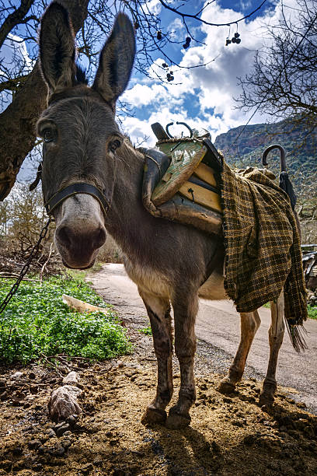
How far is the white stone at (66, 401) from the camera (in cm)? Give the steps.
Endpoints: (64, 385), (64, 420)
Real size ≈ 27.3 cm
Size in the image = 420 - 385 = 35 px
Focal length ≈ 270 px
Distance = focal length * real size / size in the image = 270 * 27.3 / 35 = 210.6 cm
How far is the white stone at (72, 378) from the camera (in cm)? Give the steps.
Endpoints: (62, 379), (80, 379)
Real size ≈ 17.2 cm
Size in the image = 80 - 62 = 18 px
Distance = focal length * real size / size in the image = 270 * 17.2 / 18 = 258.0 cm
